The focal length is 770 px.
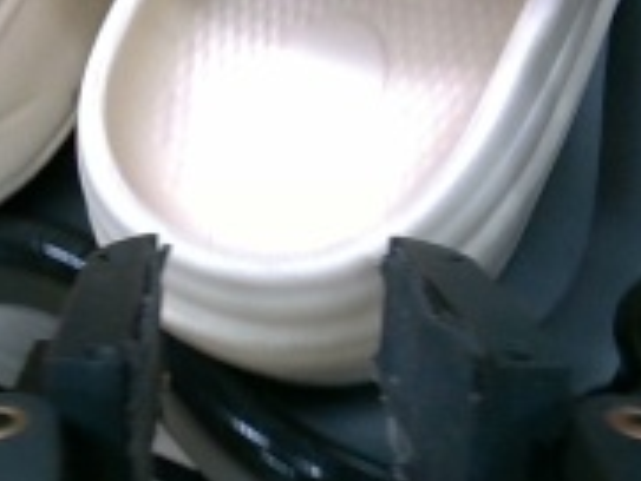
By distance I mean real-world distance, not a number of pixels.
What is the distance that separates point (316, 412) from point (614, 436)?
3.29 inches

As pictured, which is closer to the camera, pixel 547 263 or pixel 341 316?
pixel 341 316

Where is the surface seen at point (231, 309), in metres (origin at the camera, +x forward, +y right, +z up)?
(0.138, -0.016, -0.012)

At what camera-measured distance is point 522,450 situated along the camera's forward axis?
7.9cm

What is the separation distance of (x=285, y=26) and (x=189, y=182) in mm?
40

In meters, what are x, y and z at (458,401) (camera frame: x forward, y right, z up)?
(0.081, 0.014, -0.016)

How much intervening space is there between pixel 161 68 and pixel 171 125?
13 mm

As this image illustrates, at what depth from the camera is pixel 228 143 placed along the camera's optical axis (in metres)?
0.16

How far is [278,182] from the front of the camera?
152 millimetres

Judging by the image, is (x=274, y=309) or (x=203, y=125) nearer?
(x=274, y=309)

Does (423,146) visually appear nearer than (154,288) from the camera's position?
No

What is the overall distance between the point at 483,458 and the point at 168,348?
9.1cm

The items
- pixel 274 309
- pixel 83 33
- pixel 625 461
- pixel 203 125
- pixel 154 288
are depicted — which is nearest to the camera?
pixel 625 461

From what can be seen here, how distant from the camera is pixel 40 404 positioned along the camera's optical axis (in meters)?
0.07

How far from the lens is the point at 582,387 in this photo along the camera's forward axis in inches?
4.85

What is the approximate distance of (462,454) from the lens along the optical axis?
0.263ft

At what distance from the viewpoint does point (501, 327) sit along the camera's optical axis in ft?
0.28

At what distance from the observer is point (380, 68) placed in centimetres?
16.0

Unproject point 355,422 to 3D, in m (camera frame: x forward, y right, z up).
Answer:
(0.150, 0.006, -0.035)

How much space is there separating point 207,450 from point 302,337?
0.03m

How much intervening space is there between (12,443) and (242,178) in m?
0.09

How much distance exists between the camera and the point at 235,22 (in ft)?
0.54

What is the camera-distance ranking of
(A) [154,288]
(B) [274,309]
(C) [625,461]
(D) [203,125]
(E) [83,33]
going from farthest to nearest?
(E) [83,33] → (D) [203,125] → (B) [274,309] → (A) [154,288] → (C) [625,461]
